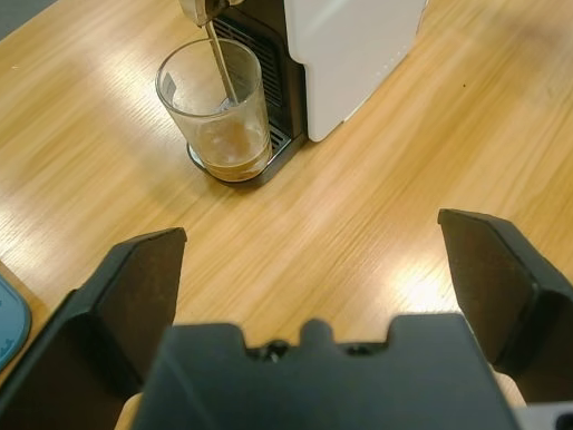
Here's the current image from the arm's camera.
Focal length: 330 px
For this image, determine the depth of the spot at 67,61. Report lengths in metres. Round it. Maybe 0.42 metres.
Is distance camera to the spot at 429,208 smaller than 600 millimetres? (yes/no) Yes.
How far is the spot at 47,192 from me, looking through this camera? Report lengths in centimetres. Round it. Close to 34 centimetres.
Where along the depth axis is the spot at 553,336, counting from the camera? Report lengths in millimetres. That's 68 millimetres.
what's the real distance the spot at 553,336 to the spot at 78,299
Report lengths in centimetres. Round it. Looks like 11 centimetres.
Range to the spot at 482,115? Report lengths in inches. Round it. Estimated at 14 inches.
